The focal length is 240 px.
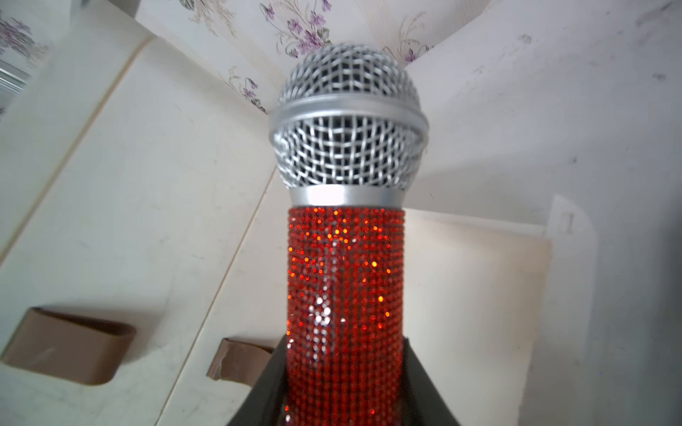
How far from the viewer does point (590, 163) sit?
0.624 feet

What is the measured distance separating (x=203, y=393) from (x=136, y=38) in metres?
0.181

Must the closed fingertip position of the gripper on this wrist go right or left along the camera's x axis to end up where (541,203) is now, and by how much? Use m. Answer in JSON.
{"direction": "right", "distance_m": 0.167}

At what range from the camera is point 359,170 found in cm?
6.6

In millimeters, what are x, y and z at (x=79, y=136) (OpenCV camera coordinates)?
(-113, -30, 102)

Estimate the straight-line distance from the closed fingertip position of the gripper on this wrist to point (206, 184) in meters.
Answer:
0.106

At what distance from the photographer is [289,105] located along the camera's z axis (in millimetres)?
68

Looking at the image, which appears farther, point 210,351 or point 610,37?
point 610,37

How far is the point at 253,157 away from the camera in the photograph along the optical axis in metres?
0.143

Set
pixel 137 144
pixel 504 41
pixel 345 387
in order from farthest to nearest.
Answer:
pixel 504 41
pixel 137 144
pixel 345 387

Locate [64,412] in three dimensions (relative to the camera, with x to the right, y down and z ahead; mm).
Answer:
(-129, 87, 111)

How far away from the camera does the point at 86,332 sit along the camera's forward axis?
0.103m

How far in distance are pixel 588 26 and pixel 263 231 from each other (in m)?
0.352

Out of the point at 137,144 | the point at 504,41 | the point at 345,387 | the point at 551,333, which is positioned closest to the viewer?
the point at 345,387

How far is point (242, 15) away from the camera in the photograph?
1.321 ft

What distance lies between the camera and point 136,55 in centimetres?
10.8

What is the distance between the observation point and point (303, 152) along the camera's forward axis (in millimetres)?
68

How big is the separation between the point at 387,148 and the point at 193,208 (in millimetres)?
113

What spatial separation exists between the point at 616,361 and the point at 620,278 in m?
0.048

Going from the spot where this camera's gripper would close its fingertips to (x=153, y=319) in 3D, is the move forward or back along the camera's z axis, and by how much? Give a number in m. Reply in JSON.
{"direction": "forward", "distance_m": 0.030}

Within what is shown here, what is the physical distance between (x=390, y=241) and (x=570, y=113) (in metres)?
0.256

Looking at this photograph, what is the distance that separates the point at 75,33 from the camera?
98mm

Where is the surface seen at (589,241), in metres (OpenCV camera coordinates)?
(0.179, 0.021, 0.173)

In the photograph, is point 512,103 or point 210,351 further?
point 512,103

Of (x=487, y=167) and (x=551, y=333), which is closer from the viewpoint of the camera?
(x=551, y=333)

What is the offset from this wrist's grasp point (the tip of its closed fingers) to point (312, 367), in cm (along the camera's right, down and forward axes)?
(-0.9, -1.2, -3.2)

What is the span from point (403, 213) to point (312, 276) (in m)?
0.033
